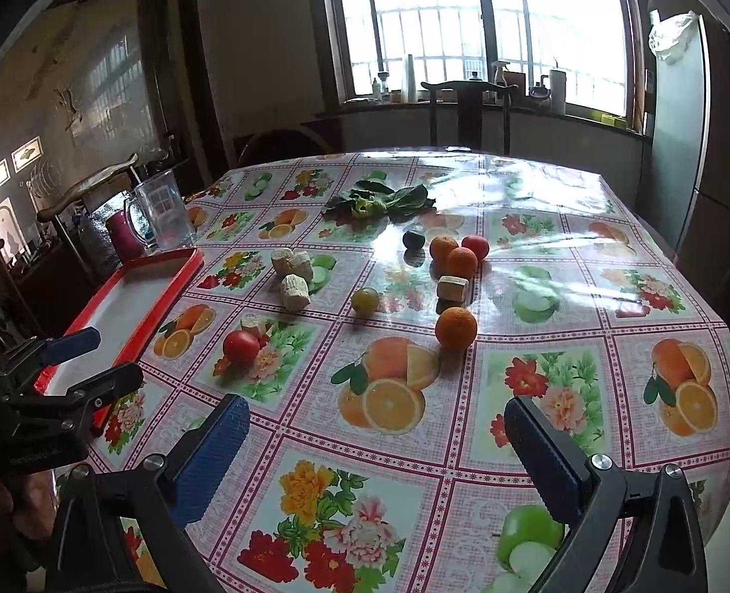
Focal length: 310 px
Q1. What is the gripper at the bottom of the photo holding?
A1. Nothing, its jaws are open and empty.

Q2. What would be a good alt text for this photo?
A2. Robot gripper jaws reach over a table scattered with fruit, pale chunks and leafy greens in a dim room.

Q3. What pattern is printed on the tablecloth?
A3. It has a grid of squares printed with flowers, oranges and green apples.

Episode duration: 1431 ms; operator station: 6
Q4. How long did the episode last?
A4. 1431 ms

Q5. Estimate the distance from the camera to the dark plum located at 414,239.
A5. 36.5 cm

